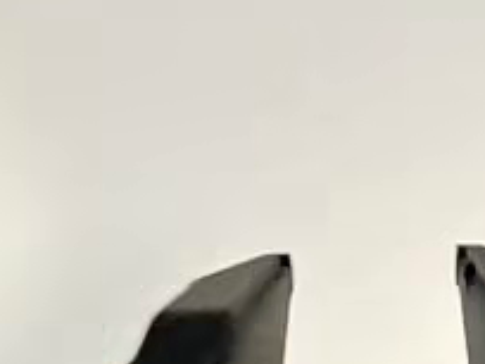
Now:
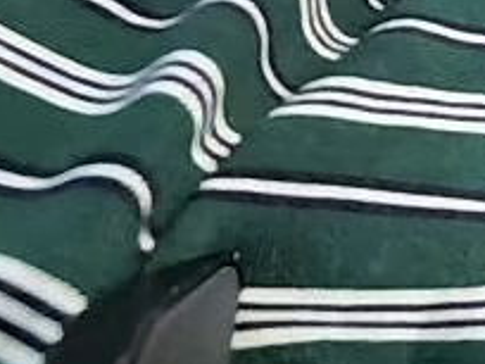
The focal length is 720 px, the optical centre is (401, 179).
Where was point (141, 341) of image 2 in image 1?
on the gripper
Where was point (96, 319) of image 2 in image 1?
on the gripper
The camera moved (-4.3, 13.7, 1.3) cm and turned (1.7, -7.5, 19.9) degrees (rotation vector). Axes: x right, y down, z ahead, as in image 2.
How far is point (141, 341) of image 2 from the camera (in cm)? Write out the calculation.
In image 1: it moves with the camera, so can't triangulate
Depth by eye ≈ 7.2 cm
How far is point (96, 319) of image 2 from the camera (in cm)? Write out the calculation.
In image 1: it moves with the camera, so can't triangulate
Depth by eye ≈ 7.5 cm
